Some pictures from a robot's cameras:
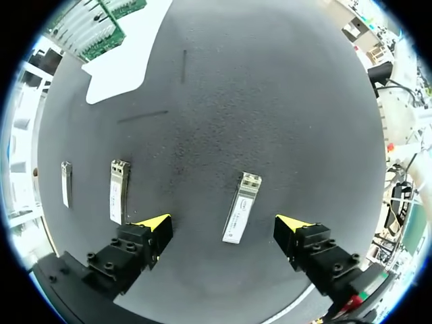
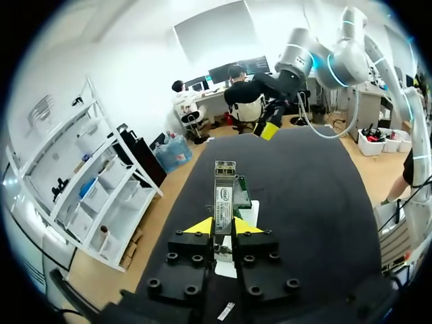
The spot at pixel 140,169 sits one thousand four hundred twenty millimetres from the camera.
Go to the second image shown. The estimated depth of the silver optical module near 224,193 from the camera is one hundred eighteen millimetres.
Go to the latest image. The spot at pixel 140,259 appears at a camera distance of one thousand forty-three millimetres.
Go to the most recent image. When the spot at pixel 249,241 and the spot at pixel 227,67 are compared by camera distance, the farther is the spot at pixel 227,67.
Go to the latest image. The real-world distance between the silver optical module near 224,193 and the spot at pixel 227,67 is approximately two thousand eight hundred sixty-seven millimetres.
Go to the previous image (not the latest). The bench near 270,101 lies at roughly one hundred nine millimetres from the camera.
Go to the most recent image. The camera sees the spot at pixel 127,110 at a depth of one thousand six hundred ninety-seven millimetres.
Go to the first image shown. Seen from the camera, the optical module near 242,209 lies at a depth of one hundred two millimetres.
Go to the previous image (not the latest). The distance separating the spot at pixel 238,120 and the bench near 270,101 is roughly thirty-five millimetres.
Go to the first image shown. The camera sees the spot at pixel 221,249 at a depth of one hundred eight millimetres.
